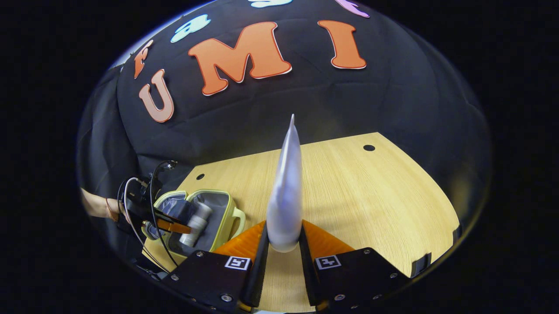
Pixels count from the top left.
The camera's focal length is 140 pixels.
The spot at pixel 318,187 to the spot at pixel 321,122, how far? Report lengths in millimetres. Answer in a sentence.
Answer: The segment joining the spot at pixel 318,187 and the spot at pixel 321,122 has a length of 336 millimetres.
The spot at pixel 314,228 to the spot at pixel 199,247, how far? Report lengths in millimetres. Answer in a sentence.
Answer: The segment joining the spot at pixel 314,228 and the spot at pixel 199,247 has a length of 412 millimetres.
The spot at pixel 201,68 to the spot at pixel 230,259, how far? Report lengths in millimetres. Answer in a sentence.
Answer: The segment joining the spot at pixel 201,68 and the spot at pixel 230,259 has a length of 608 millimetres.
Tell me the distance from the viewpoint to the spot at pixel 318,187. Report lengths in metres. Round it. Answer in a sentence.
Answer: The z-distance from the camera to the spot at pixel 318,187 is 0.44 metres.
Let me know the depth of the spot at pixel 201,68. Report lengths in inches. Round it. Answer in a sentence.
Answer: From where the picture was taken, the spot at pixel 201,68 is about 14 inches away.
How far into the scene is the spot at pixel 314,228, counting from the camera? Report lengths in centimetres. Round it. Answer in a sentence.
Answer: Looking through the camera, the spot at pixel 314,228 is about 12 centimetres away.
